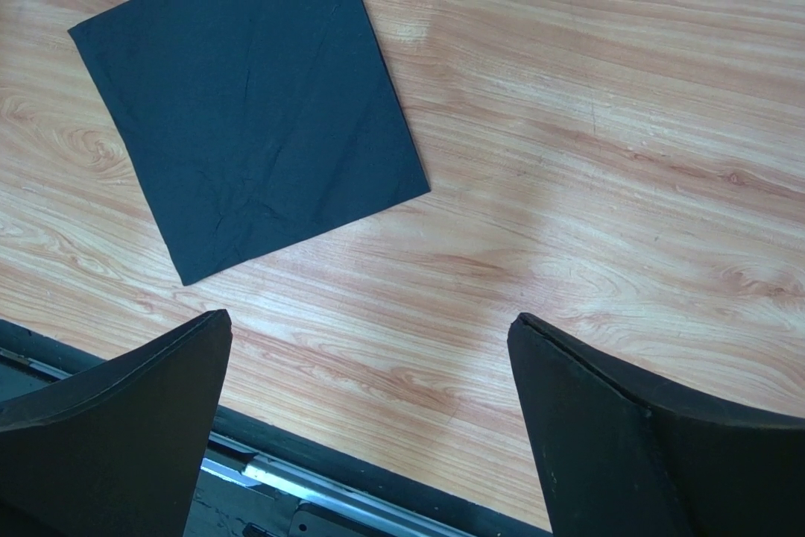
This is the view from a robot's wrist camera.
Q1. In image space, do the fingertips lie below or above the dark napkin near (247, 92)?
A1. below

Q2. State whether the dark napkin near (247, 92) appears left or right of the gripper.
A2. left

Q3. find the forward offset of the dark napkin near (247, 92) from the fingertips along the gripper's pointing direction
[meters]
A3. 0.219

